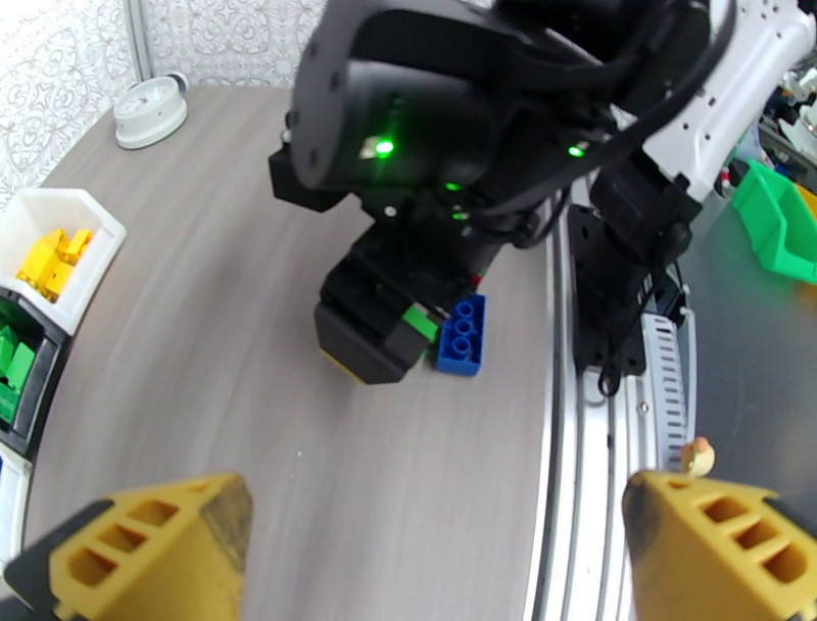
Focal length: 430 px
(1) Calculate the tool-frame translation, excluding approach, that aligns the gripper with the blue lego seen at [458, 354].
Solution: Right: 20 mm, then down: 96 mm.
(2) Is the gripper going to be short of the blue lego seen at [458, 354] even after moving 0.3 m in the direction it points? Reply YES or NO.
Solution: NO.
